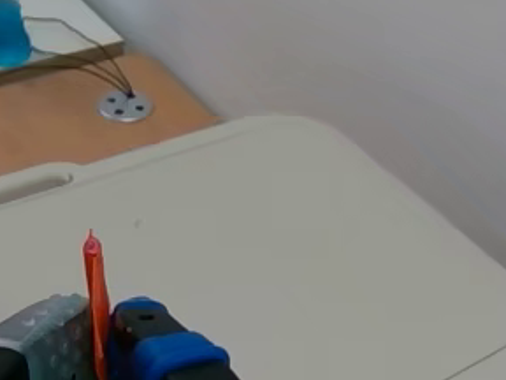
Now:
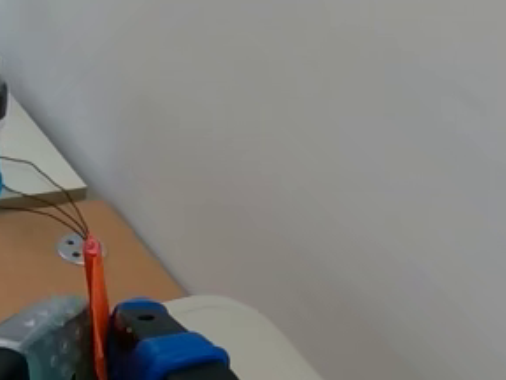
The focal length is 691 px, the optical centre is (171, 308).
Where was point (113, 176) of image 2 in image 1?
[150, 26]
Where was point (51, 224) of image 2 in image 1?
[90, 81]
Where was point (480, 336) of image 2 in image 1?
out of view
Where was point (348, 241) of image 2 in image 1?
[429, 40]
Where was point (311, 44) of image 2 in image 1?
out of view
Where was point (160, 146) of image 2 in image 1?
out of view
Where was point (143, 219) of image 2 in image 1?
[188, 65]
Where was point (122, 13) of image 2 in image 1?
out of view
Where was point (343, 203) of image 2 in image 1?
out of view
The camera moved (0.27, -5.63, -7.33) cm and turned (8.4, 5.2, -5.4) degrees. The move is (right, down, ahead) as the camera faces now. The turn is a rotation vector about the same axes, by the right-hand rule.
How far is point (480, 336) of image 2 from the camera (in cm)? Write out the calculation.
Match in image 1: out of view, so can't triangulate
Depth ≈ 63.4 cm
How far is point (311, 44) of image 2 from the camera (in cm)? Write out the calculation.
Match in image 1: out of view, so can't triangulate
Depth ≈ 72.1 cm
